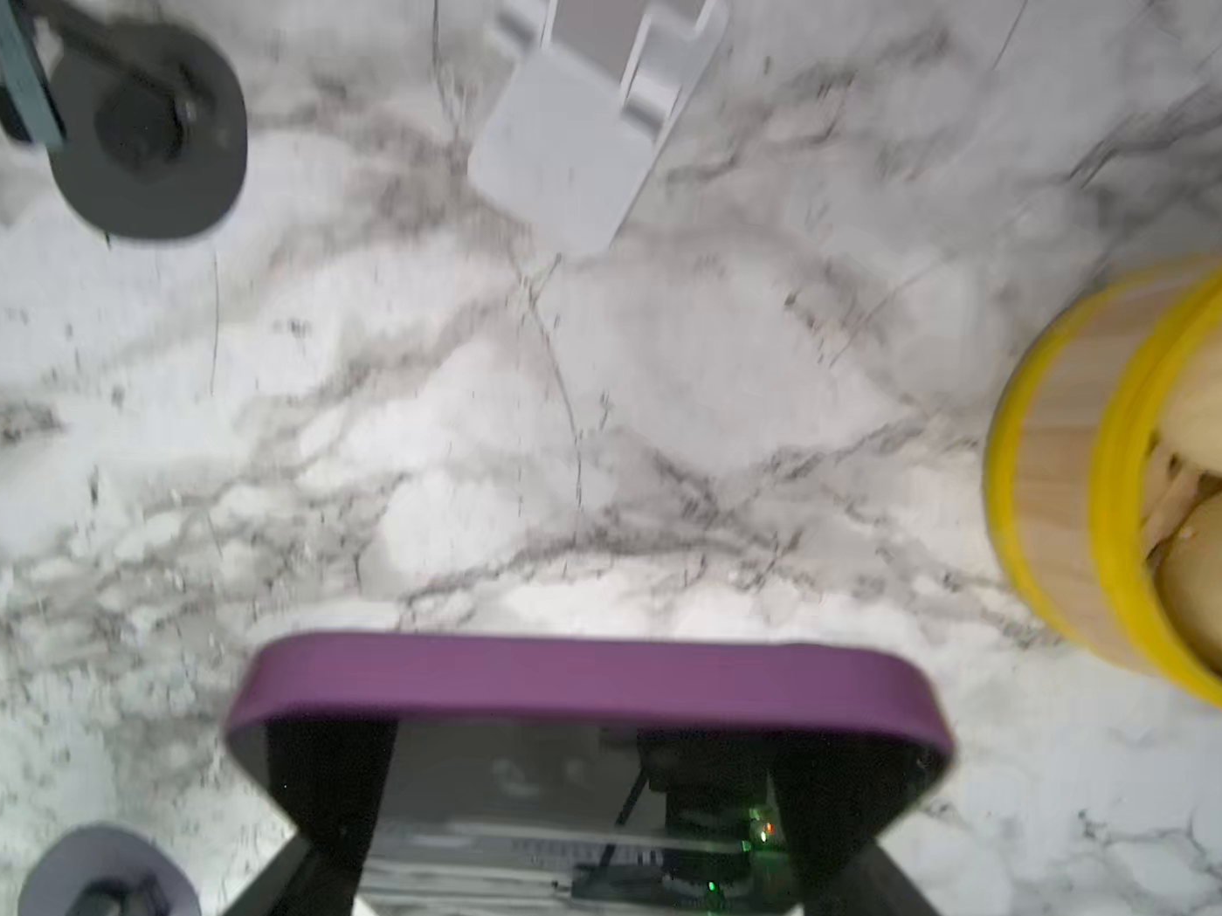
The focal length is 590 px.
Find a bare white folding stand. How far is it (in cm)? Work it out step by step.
Pixel: (615, 59)
Opposite edges: (513, 54), (666, 137)
Size in pixels = √((666 − 513)² + (137 − 54)²) = 174 px
Real size ≈ 6.8 cm
Depth = focal length × real size / size in pixels = 590 × 6.8 / 174 = 23.1 cm
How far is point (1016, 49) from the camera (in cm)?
23.8
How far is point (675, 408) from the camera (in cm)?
25.5
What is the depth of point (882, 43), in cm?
23.8
